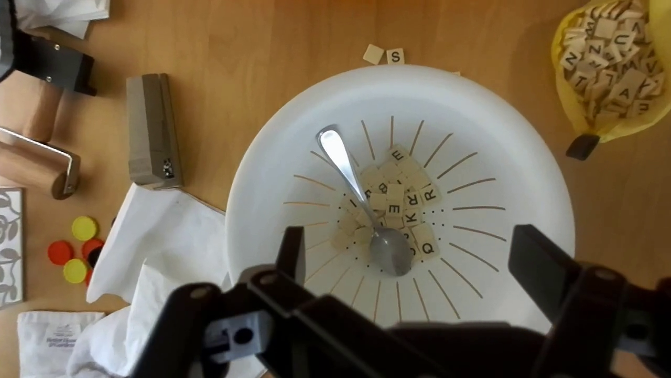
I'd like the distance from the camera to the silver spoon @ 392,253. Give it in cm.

41.2 centimeters.

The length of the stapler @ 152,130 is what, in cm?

13.5 centimeters.

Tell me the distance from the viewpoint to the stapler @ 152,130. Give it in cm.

44.5 centimeters.

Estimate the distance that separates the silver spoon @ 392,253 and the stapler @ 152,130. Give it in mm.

307 millimeters.

